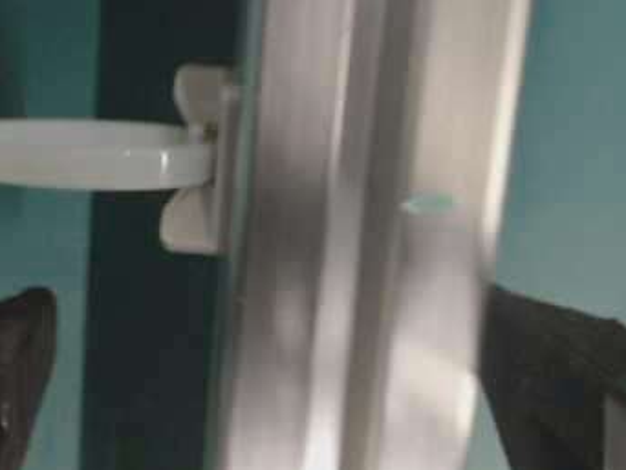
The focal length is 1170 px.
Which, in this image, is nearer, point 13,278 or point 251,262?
point 251,262

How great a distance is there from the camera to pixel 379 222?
13.0cm

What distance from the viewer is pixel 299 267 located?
5.13 inches

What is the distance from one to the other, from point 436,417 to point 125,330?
0.233ft

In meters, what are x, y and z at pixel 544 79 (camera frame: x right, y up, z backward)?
(0.037, 0.025, -0.189)

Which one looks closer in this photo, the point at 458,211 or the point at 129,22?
the point at 458,211

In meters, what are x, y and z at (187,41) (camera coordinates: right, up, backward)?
(-0.020, 0.030, -0.182)

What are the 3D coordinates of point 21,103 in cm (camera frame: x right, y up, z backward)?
(-4.6, 2.1, -18.4)

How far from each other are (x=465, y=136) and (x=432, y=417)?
3.5 centimetres

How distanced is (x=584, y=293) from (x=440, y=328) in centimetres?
6.0

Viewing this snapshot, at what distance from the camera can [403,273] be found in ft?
0.428

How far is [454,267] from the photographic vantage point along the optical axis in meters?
0.136

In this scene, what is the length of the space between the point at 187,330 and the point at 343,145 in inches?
2.96

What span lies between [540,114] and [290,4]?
7.7cm

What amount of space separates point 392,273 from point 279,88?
0.024 metres

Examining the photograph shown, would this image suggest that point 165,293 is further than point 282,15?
Yes

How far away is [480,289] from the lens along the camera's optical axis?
0.148 m

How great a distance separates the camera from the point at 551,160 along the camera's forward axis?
0.632ft

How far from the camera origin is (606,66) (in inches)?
7.44

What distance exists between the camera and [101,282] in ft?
0.637

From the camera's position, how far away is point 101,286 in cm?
19.4
